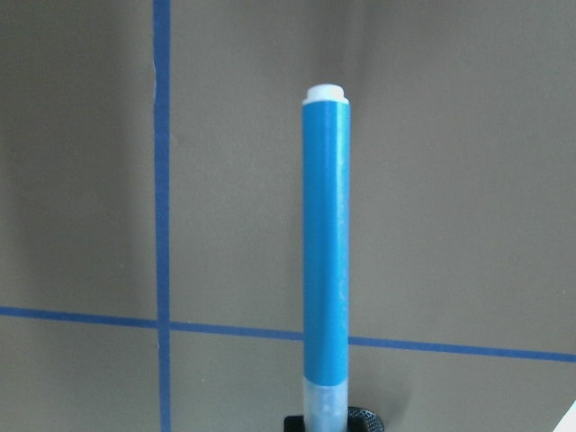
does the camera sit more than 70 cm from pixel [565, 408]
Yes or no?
No
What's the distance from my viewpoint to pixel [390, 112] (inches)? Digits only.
10.7
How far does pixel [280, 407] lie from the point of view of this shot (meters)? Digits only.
0.416
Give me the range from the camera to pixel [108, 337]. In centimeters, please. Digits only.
36.7
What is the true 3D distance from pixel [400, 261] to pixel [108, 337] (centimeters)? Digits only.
26.0
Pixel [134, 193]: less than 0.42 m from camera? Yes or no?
Yes
